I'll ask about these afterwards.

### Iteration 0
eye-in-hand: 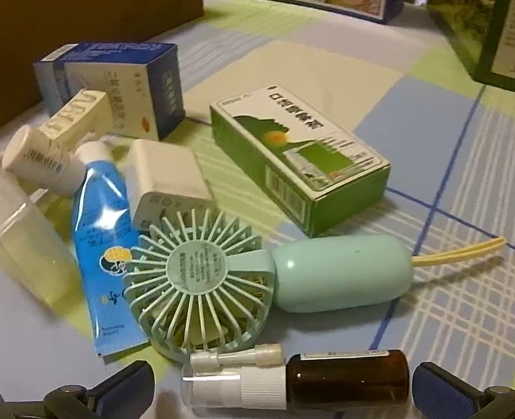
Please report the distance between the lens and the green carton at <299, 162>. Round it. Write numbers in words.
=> nine inches
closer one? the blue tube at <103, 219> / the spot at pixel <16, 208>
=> the spot at pixel <16, 208>

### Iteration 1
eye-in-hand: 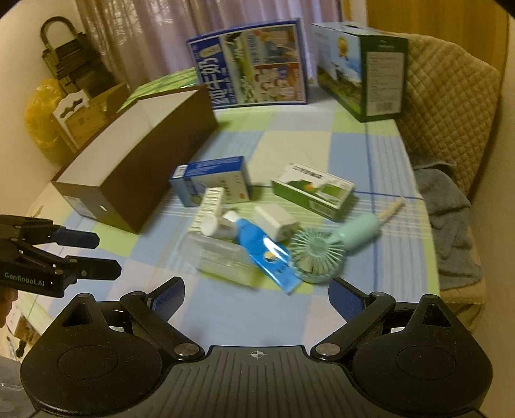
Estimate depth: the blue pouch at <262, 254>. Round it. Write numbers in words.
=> twelve inches
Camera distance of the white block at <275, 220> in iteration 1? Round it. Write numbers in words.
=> twelve inches
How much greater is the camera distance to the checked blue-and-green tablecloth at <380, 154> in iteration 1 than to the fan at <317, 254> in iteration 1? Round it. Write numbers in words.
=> five inches
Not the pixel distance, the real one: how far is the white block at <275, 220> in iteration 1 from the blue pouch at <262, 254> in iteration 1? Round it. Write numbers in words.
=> two inches
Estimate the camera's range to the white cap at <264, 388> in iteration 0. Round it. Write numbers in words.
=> six inches
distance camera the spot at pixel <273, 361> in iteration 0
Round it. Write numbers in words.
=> six inches
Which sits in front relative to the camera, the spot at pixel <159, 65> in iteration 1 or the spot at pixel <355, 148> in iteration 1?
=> the spot at pixel <355, 148> in iteration 1
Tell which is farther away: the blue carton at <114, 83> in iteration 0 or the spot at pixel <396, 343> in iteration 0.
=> the blue carton at <114, 83> in iteration 0
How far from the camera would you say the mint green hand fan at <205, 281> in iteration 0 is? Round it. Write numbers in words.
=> six inches
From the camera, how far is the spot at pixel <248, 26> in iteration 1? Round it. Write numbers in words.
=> seventeen inches
